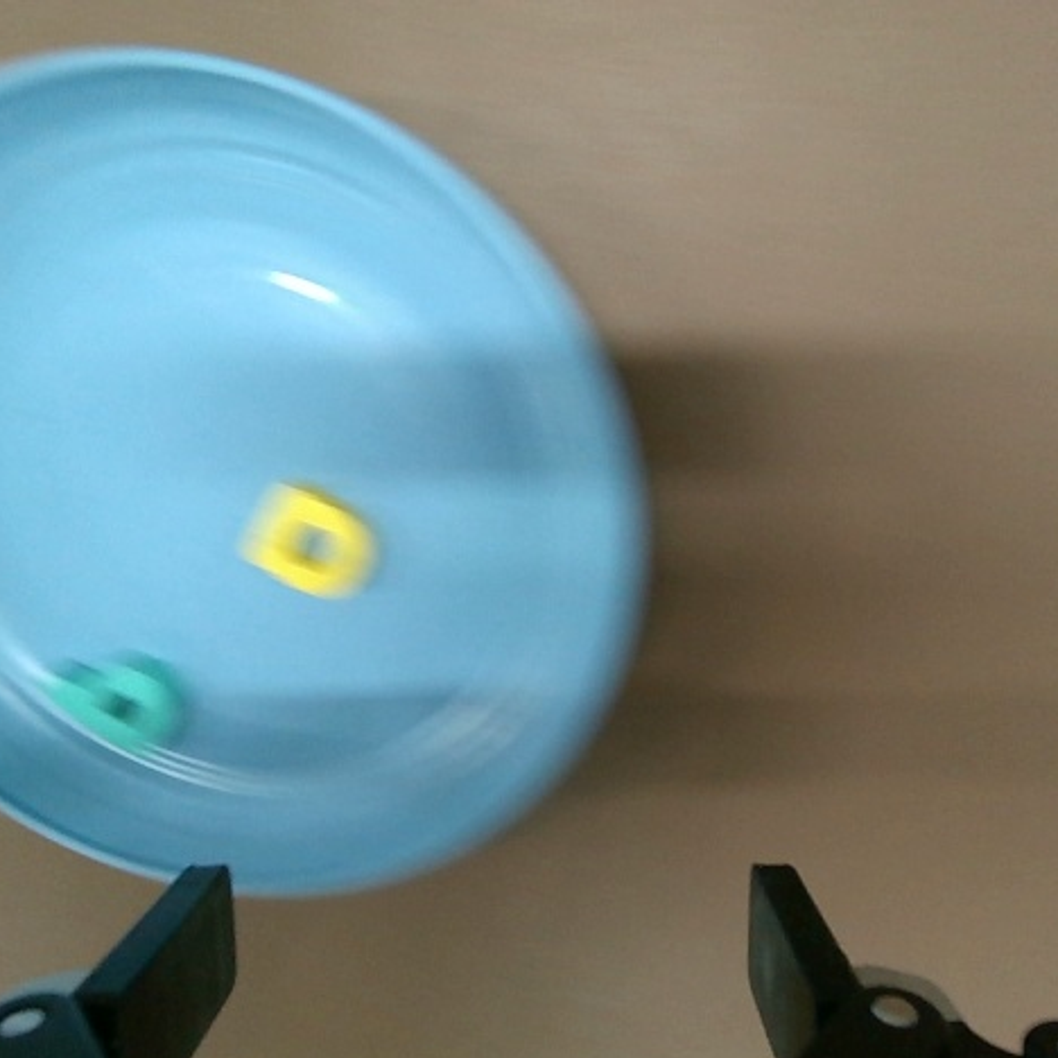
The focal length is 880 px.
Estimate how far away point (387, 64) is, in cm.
18.9
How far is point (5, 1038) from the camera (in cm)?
10.0
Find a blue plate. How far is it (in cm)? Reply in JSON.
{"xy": [233, 491], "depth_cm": 21.4}
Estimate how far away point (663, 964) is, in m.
0.260
